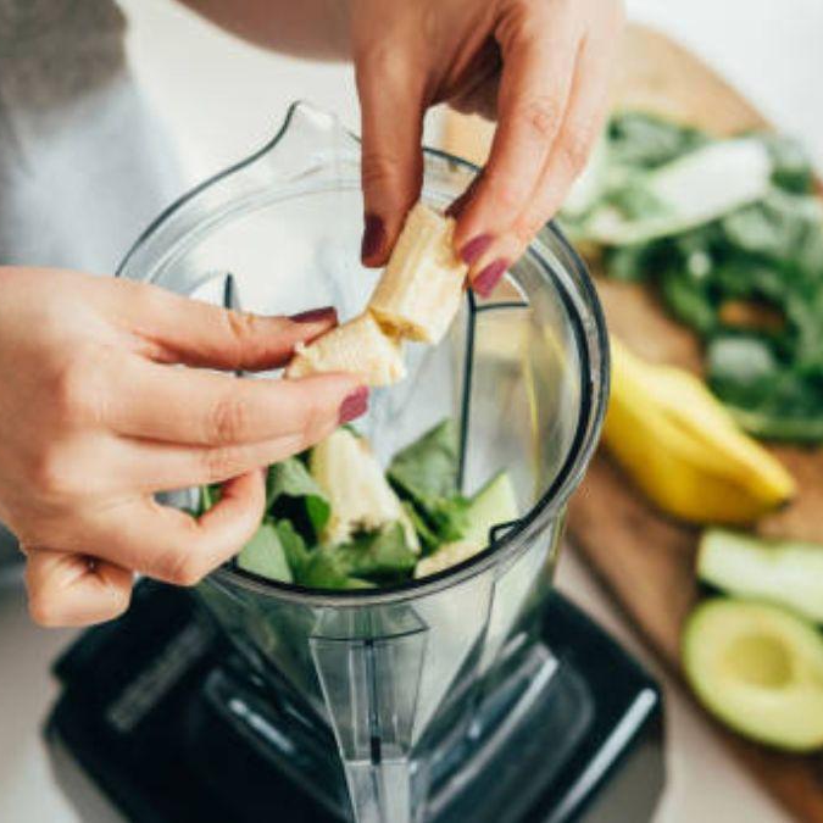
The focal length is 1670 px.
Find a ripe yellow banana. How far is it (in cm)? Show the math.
Pixel: (687, 445)
Opposite edges: (611, 379), (766, 512)
Apparent size = sqrt((766 - 611)^2 + (512 - 379)^2) = 204 px
Real size ≈ 10.8 cm
Depth = focal length * real size / apparent size = 1670 * 10.8 / 204 = 88.4 cm
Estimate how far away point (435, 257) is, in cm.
60.7
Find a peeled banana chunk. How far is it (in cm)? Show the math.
Pixel: (394, 306)
Opposite edges: (302, 377), (452, 223)
Apparent size = sqrt((452 - 302)^2 + (377 - 223)^2) = 215 px
Real size ≈ 7.8 cm
Depth = focal length * real size / apparent size = 1670 * 7.8 / 215 = 60.6 cm
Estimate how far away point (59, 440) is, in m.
0.549
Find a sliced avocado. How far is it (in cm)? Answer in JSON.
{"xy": [767, 674], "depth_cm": 85.2}
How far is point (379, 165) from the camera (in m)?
0.622
